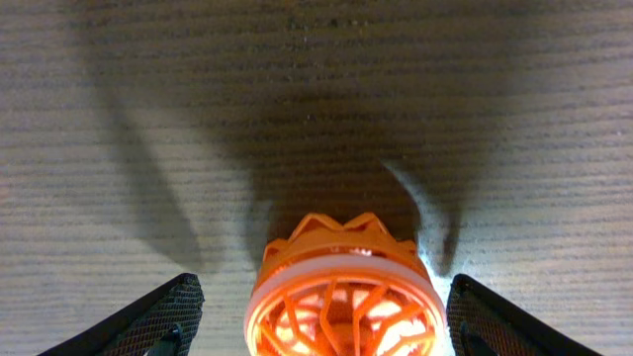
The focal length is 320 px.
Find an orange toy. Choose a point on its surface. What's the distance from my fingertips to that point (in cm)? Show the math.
Where the fingertips would meet: at (315, 292), depth ≈ 9.5 cm
Orange toy: at (346, 301), depth ≈ 7.3 cm
Ahead = object depth - fingertip depth = 7.3 - 9.5 = -2.2 cm
Right of the fingertips ≈ 0.7 cm
Down from the fingertips ≈ -0.6 cm
Straight-line distance = √(ahead² + right² + down²) = √((-2.2)² + 0.7² + (-0.6)²) = 2.4 cm
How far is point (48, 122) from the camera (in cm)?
8.0
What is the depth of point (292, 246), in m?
0.082
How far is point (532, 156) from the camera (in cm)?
8.2
